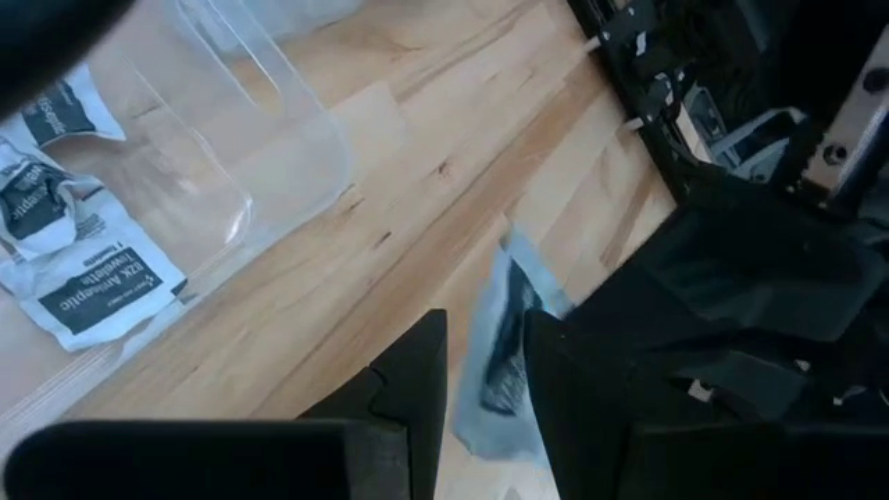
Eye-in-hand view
Distance, please: fingertips to the white printed paper packet located at (42, 189).
Answer: 177mm
